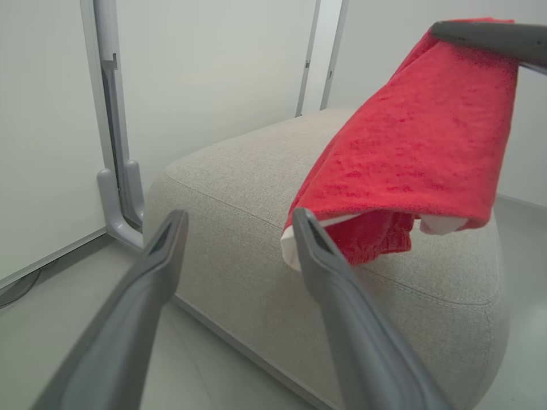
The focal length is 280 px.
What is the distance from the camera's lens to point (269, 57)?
1103mm

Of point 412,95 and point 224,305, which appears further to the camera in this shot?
point 224,305

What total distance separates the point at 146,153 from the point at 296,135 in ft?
1.399

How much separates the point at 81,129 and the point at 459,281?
2.348 feet

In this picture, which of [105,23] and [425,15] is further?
[425,15]

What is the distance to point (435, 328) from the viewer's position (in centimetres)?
29.5

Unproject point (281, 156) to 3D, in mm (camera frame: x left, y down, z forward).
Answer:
(-14, -88, 507)

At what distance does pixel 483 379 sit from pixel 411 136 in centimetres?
28.4

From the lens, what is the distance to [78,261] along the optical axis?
69.6 centimetres

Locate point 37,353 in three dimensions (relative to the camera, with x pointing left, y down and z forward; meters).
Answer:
(0.453, 0.289, 0.489)

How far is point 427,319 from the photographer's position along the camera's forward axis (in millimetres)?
298

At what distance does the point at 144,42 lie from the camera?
622 mm

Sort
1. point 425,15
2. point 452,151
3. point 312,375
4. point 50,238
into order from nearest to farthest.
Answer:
point 452,151 → point 312,375 → point 50,238 → point 425,15

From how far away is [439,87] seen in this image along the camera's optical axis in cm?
20.4

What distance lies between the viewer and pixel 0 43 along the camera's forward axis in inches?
15.49

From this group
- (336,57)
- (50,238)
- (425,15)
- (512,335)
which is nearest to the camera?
(50,238)

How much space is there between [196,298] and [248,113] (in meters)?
0.847

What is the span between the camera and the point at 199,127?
2.970 feet

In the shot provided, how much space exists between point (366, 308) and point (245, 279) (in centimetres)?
34.2

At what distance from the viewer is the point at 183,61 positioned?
2.440 feet

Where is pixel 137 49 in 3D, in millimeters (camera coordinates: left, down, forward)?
(320, -370, 613)

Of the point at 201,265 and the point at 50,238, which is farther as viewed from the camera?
the point at 50,238

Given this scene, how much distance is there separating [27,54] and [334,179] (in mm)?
586
